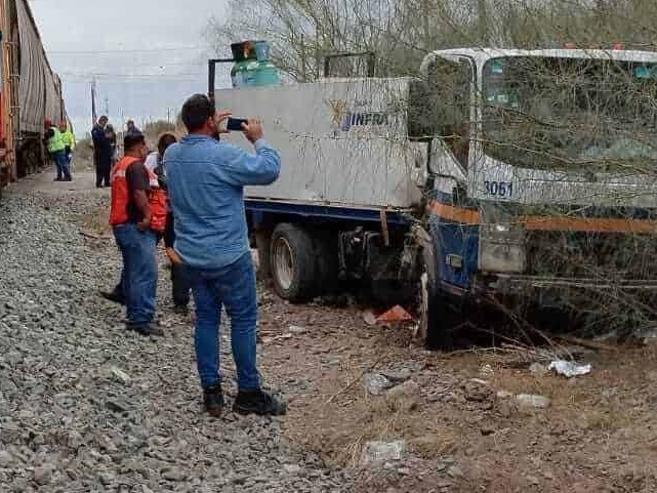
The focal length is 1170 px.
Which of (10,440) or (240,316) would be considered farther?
(240,316)

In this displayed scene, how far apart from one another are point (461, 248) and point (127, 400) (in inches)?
108

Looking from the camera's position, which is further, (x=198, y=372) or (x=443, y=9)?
(x=443, y=9)

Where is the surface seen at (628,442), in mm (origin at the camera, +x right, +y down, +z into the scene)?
(1555, 1021, 6385)

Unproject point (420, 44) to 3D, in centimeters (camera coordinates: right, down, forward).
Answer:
(80, -178, 1040)

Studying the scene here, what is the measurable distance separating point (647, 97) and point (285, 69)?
16.7 meters

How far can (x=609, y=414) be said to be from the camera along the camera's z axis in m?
6.99

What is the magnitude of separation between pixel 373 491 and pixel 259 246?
22.0 ft

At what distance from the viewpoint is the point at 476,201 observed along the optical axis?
26.3ft

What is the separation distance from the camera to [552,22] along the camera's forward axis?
7.27 metres

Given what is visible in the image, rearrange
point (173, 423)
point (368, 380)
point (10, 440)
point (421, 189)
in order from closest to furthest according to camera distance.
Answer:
point (10, 440)
point (173, 423)
point (368, 380)
point (421, 189)

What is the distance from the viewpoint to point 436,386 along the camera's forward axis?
7.74m

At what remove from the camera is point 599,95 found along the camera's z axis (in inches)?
267

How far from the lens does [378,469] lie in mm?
6032

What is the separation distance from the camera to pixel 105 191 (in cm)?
2789

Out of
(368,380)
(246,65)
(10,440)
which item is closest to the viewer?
(10,440)

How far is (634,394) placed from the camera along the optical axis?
294 inches

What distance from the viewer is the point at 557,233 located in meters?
7.88

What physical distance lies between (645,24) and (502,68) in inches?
52.0

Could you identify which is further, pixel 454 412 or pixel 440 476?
pixel 454 412

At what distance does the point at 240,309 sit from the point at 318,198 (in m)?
4.11

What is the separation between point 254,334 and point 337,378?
1507 mm

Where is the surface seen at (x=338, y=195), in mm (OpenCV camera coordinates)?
(81, -459, 10472)
